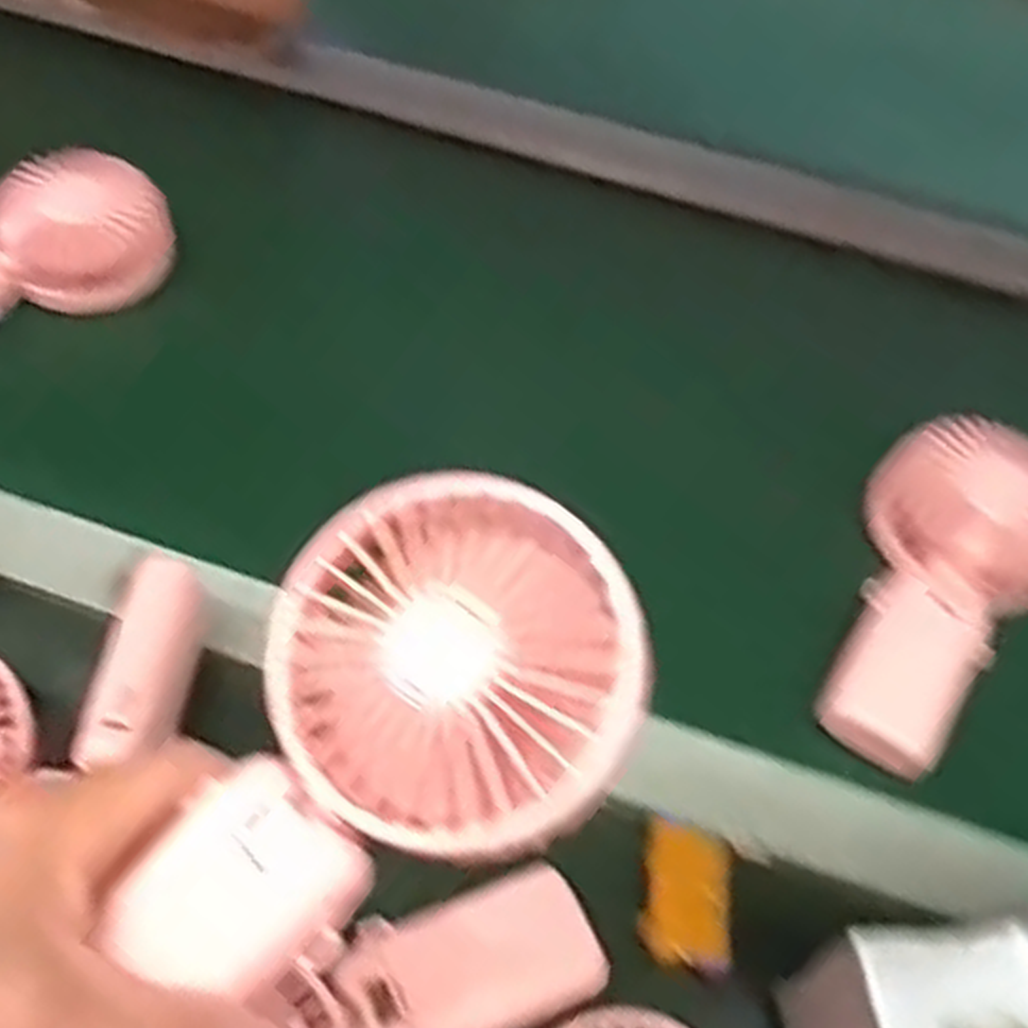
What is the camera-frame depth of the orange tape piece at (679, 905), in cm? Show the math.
Opposite edges: (694, 828), (683, 967)
True size across the line of sight ≈ 5.4 cm
Size in the image = sqrt((694 - 683)^2 + (967 - 828)^2) = 139 px
Focal length ≈ 1160 px
Distance = focal length * true size / size in the image = 1160 * 5.4 / 139 = 45.1 cm
